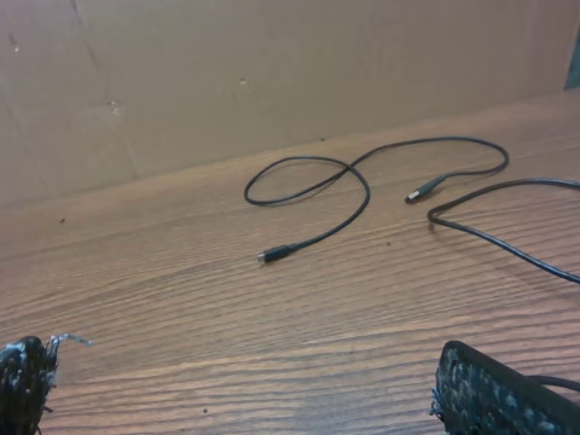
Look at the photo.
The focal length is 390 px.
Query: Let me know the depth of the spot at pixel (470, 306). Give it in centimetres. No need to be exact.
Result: 31 cm.
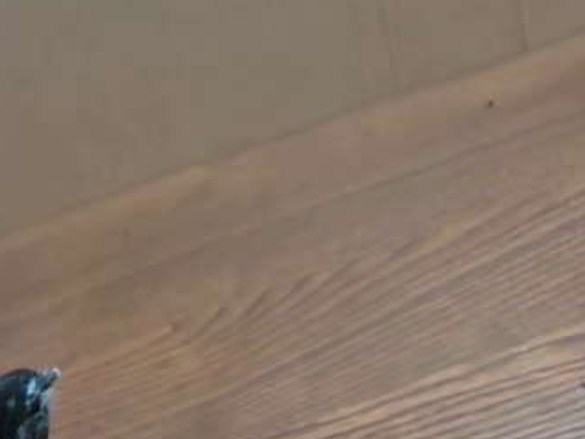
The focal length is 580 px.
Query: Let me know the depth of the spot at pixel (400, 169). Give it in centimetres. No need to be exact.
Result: 48 cm.
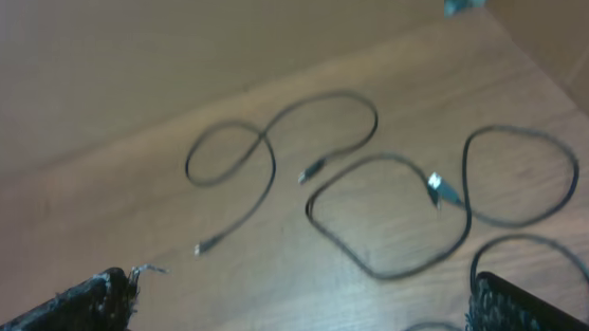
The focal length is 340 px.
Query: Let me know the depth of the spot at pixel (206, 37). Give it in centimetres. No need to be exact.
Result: 53 cm.
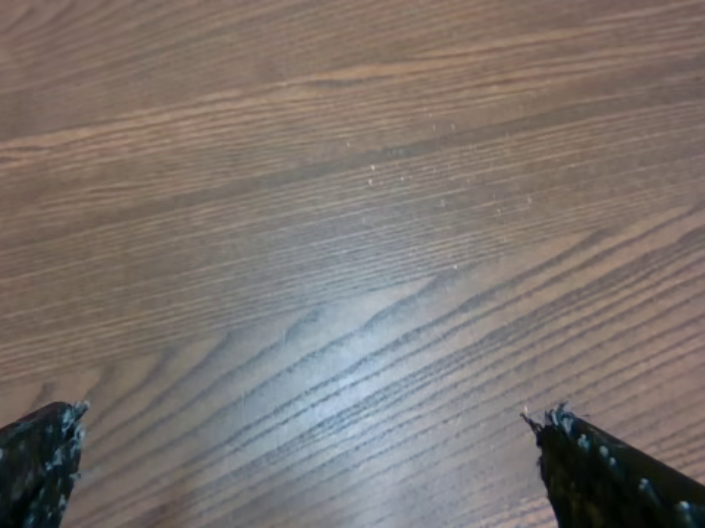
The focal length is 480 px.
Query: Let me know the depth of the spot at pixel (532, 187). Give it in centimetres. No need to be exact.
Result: 31 cm.
